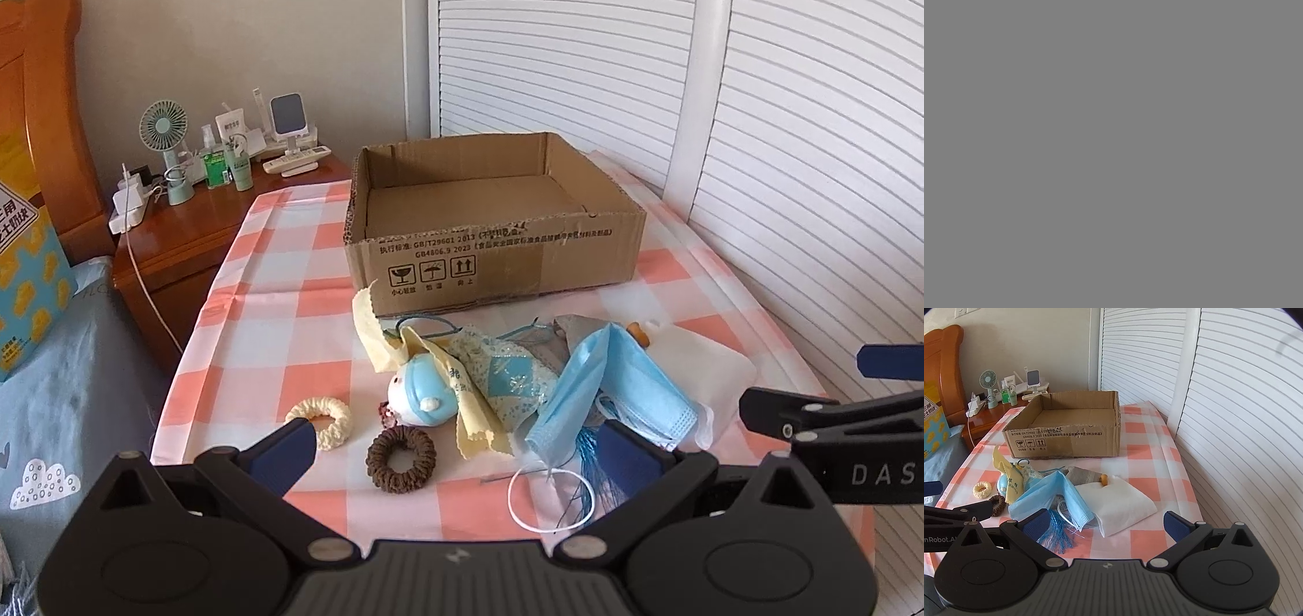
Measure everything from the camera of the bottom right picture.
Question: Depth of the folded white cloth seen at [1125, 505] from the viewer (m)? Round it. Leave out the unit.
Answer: 0.26

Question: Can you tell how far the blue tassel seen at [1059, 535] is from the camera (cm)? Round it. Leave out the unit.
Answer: 25

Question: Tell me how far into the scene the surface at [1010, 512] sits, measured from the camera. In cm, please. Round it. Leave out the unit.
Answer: 21

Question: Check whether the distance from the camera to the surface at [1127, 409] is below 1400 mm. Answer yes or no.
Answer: yes

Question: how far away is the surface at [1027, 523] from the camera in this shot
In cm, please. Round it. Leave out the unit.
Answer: 9

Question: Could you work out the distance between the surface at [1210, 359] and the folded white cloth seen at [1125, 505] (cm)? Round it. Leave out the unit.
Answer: 38

